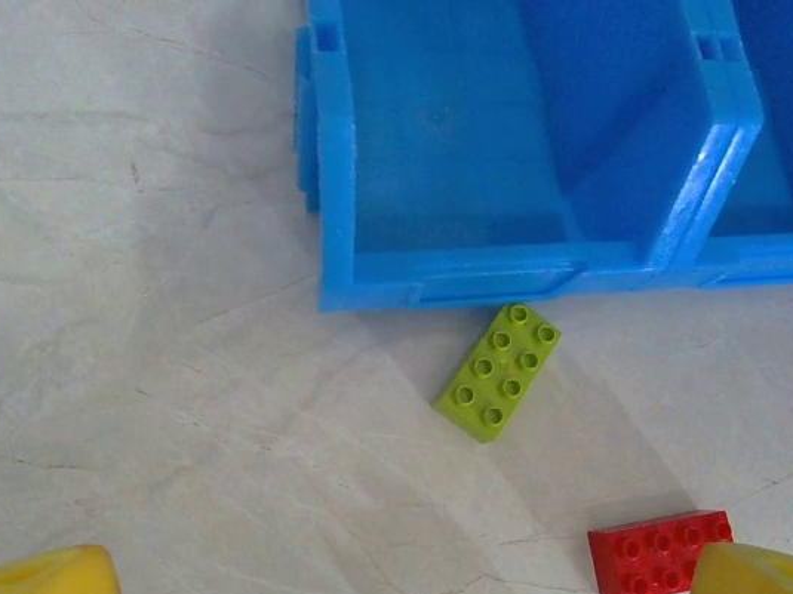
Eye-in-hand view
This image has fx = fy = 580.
the lime-green brick - width:
3.1 cm
the table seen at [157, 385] depth value:
25.8 cm
camera range to the lime-green brick:
27.0 cm
true length of the lime-green brick:
6.5 cm
